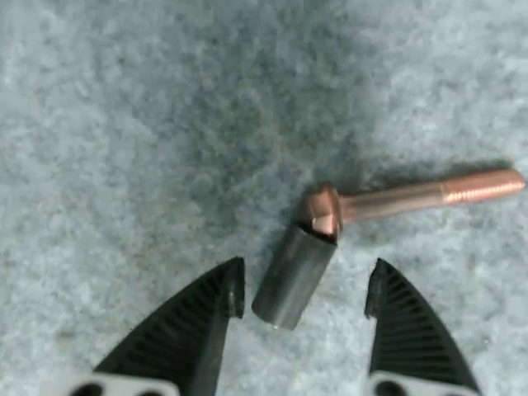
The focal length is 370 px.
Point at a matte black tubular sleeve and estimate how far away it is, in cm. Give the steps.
Location: (303, 256)
Edge pixels: (270, 323), (314, 234)
Size in the image = sqrt((314 - 270)**2 + (323 - 234)**2) = 99 px
Actual size ~ 3.4 cm
Distance from the camera = focal length * actual size / size in the image = 370 * 3.4 / 99 = 12.7 cm
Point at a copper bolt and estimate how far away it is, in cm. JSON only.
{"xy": [331, 209], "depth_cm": 11.8}
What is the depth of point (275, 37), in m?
0.123
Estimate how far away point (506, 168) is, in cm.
13.0
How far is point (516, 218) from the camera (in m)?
0.134
